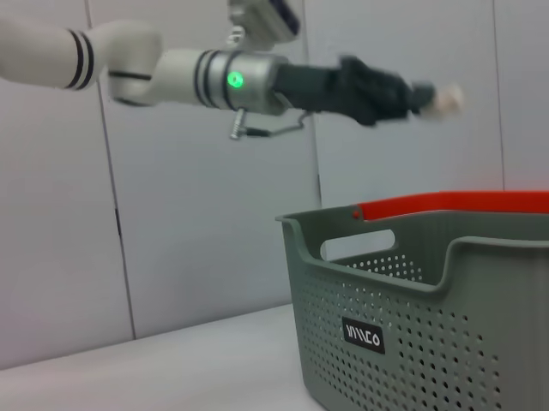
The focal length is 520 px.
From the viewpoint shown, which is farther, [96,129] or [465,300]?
[96,129]

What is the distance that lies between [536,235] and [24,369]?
2.355ft

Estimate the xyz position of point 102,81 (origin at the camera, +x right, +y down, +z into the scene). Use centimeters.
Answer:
(-28.4, -20.0, 83.7)

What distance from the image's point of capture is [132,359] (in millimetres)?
760

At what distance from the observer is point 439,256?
0.67 meters

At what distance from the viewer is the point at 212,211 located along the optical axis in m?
0.91

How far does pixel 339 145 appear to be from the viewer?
90.0 cm

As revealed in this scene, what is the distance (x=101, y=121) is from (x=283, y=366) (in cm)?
48.2

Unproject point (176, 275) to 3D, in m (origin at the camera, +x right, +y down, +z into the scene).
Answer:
(-0.178, 0.118, 0.894)

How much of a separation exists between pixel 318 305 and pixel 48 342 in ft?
1.75

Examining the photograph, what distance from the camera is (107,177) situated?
850 mm

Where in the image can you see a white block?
(447,98)

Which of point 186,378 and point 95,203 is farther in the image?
point 95,203

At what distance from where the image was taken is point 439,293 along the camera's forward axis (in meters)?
0.35

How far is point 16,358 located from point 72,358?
9.1 centimetres

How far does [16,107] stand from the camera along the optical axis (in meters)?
0.79

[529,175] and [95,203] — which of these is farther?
[95,203]

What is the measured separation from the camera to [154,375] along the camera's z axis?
0.69 meters
